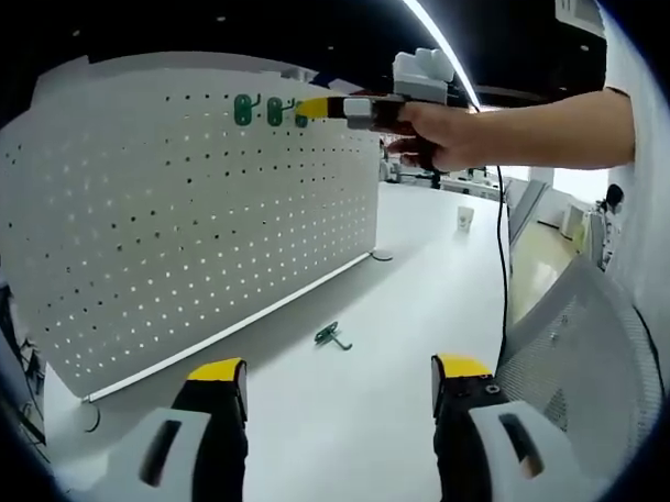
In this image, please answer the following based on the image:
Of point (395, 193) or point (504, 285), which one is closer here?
point (504, 285)

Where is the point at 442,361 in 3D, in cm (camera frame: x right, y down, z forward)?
(5.0, 5.2, 9.2)

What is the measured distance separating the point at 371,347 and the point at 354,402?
0.093m

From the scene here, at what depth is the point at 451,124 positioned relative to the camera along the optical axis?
0.197m

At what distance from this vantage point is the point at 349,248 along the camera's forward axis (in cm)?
51.7

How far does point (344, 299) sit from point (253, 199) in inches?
9.23

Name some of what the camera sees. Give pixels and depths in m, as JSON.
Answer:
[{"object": "white worktop", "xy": [421, 270], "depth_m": 0.511}]

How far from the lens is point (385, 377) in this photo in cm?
25.4

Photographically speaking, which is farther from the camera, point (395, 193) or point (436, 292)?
point (395, 193)

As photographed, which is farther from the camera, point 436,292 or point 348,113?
point 436,292

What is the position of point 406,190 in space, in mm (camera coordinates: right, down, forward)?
(546, -464, 1683)

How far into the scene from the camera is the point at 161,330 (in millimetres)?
230

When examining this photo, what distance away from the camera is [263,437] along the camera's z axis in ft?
0.571

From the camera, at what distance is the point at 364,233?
0.553m

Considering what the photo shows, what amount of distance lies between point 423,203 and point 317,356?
1.152 meters

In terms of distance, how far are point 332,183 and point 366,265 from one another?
21.4cm

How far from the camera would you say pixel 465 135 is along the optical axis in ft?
0.636

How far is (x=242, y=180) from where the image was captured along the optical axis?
0.281 meters
